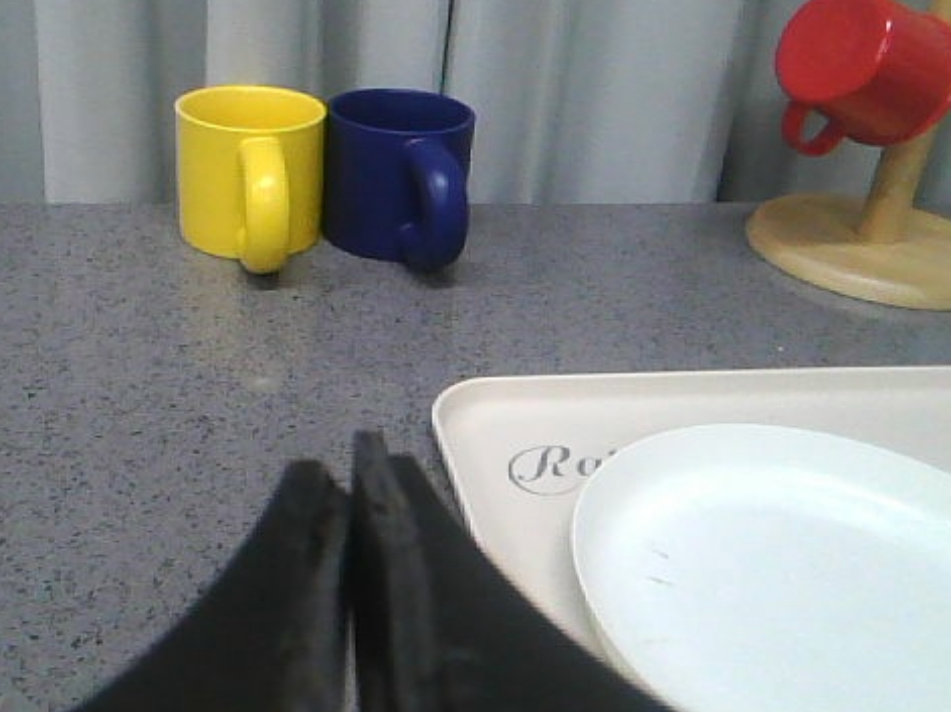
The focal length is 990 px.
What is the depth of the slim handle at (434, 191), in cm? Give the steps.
Physical size: about 7.1 cm
Edge pixels: (434, 142), (434, 269)
Size in pixels = 269 - 142 = 127 px
Distance from the camera = focal length * physical size / size in pixels = 990 * 7.1 / 127 = 55.3 cm
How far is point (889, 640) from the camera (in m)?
0.34
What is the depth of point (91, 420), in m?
0.43
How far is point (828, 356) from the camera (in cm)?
50.9
